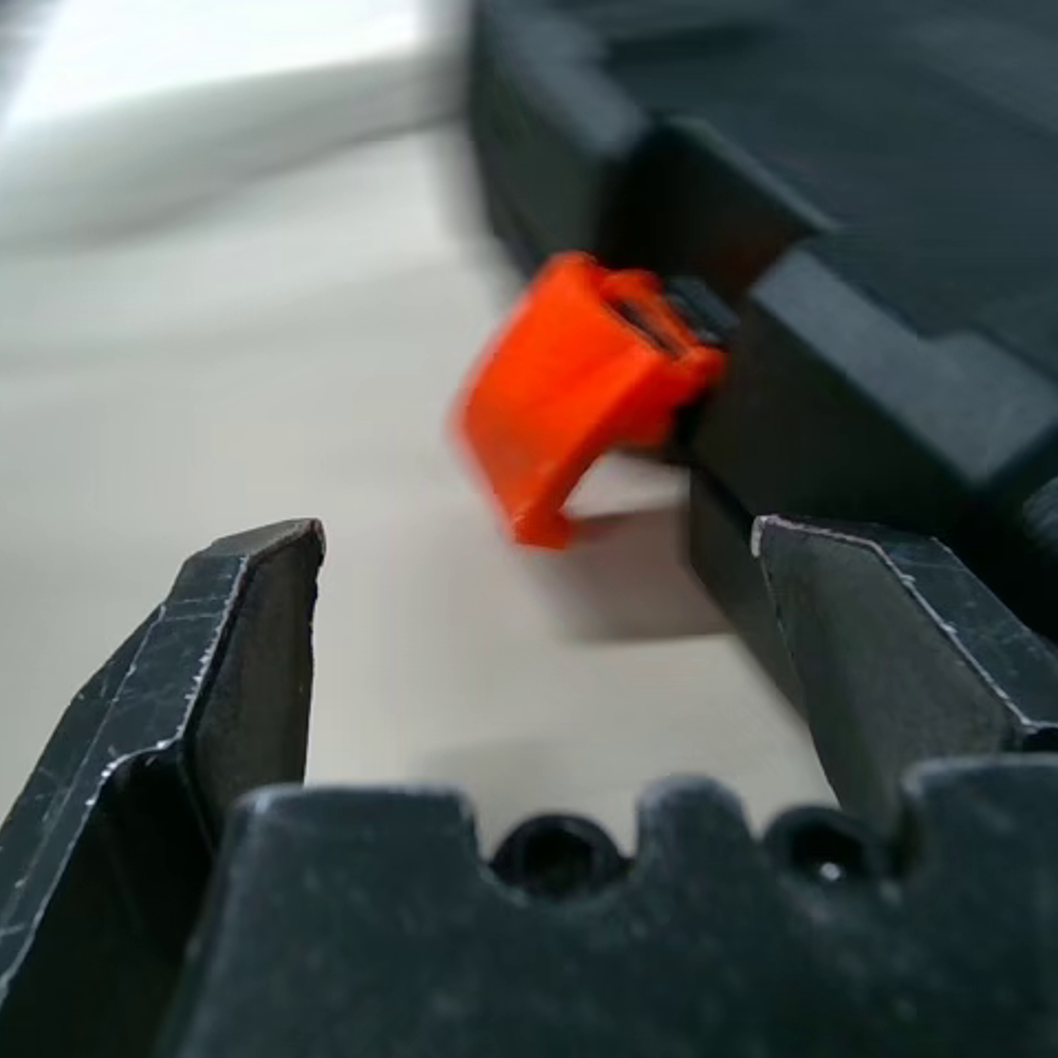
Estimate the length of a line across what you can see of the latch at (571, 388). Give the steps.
Actual size ~ 3.6 cm
Endpoints: (483, 479), (665, 293)
Apparent size = sqrt((665 - 483)**2 + (479 - 293)**2) = 260 px
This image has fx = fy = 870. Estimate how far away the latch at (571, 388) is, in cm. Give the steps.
Depth = focal length * actual size / apparent size = 870 * 3.6 / 260 = 12.0 cm
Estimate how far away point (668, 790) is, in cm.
6.0
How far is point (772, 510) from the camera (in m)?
0.11
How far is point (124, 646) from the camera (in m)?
0.07
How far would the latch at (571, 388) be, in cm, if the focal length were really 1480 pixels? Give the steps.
Depth = focal length * actual size / apparent size = 1480 * 3.6 / 260 = 20.5 cm
